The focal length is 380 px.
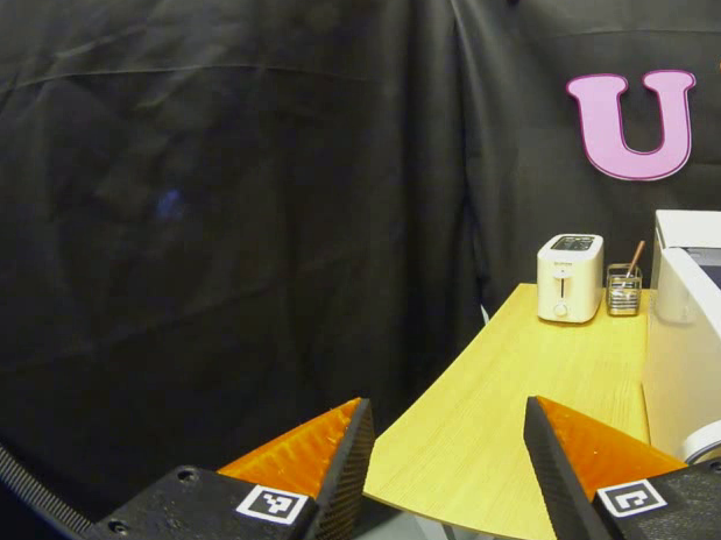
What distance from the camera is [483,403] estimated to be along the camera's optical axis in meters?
0.462

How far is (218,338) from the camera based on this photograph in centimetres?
49.8

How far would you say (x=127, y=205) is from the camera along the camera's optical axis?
1.315ft

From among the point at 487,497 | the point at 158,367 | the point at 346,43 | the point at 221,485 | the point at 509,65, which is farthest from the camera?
the point at 509,65

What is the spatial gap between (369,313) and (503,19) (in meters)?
0.902

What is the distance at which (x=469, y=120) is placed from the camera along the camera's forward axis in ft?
2.733

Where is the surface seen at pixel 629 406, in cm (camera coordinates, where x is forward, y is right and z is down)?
(36.7, 33.7, 22.1)

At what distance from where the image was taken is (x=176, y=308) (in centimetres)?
45.7

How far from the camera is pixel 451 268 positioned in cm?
88.6

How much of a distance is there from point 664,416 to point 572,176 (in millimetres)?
685

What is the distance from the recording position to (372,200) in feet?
2.236

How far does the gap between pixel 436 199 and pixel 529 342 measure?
42.2 cm

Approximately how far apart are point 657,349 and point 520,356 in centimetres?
24.3

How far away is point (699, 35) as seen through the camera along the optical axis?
1.276ft

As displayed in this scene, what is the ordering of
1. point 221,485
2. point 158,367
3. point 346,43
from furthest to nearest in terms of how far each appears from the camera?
point 346,43 → point 158,367 → point 221,485

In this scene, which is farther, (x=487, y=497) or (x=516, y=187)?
(x=516, y=187)

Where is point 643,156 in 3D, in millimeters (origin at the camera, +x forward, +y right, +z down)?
(610, 615, -281)

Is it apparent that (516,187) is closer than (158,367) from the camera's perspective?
No

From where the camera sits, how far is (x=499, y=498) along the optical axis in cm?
30.0

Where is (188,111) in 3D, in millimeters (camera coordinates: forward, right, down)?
(436, -254, -235)

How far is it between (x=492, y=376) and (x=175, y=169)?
559 mm

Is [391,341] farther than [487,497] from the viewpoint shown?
Yes

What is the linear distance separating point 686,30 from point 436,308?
0.984 metres
